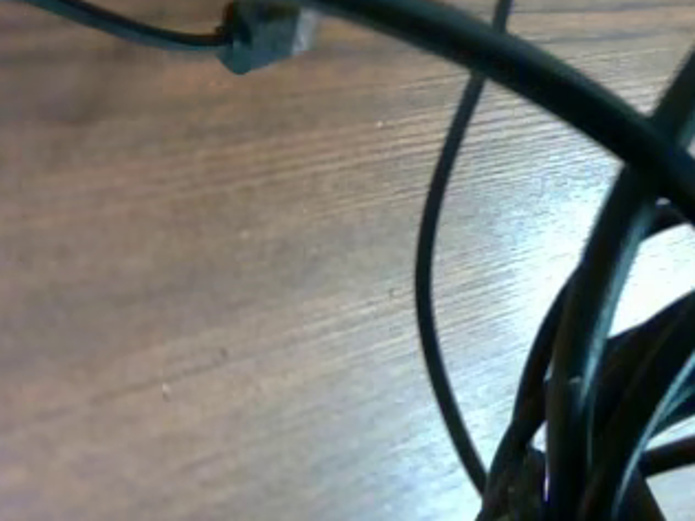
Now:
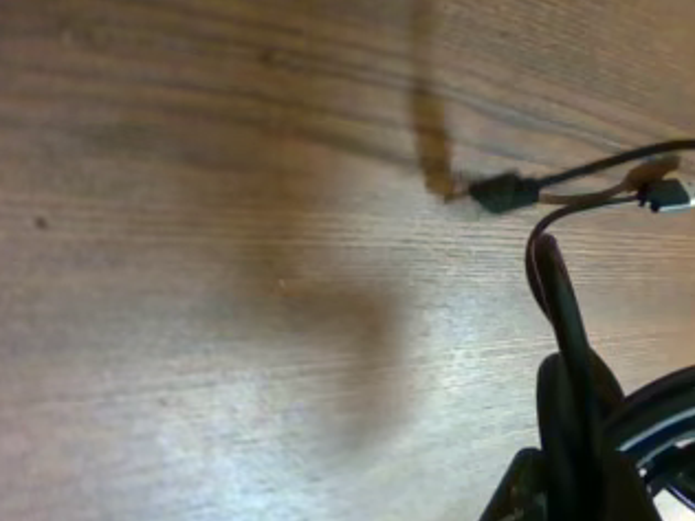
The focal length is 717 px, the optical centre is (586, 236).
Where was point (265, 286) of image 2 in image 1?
[228, 244]
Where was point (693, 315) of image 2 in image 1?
out of view
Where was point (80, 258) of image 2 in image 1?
out of view
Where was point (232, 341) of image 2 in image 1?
[218, 314]
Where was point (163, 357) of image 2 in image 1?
[142, 349]
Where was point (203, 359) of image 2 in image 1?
[192, 341]
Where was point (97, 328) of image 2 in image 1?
[45, 335]
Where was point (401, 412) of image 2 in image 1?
[473, 348]
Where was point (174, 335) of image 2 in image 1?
[143, 322]
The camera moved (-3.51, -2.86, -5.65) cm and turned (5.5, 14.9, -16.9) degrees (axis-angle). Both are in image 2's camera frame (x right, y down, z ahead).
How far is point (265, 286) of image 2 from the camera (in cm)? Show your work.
Match in image 1: (228, 244)
Lens distortion: small
With the camera's turn undone = (228, 244) rotated by (-5.5, -14.9, 16.9) degrees = (-37, 165)
Disparity in x = -37 − 265 = -302 px
Pixels from centre = -37 − 586 = -623 px
Depth = (focal length × move right − pixels from centre × move ahead) / disparity = (717 × (-3.51) − (-623) × (-5.65)) / (-302) = (-2516.67 − 3519.95) / (-302) = -6036.62 / (-302) = 20.0 cm
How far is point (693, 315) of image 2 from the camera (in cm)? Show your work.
Match in image 1: out of view, so can't triangulate
Estimated depth ≈ 38.8 cm
